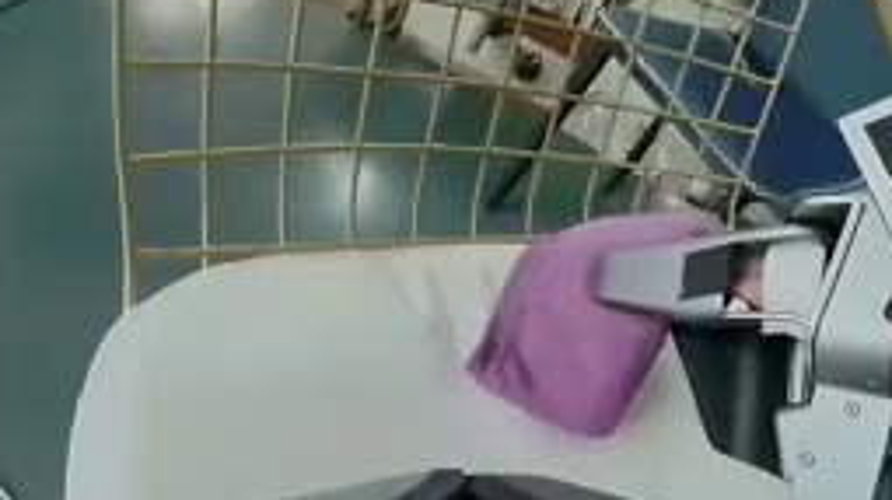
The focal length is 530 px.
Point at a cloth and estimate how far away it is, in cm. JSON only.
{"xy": [564, 326], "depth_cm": 23.7}
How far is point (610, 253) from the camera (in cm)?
23.2
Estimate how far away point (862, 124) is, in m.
0.153
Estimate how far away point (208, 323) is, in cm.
19.4
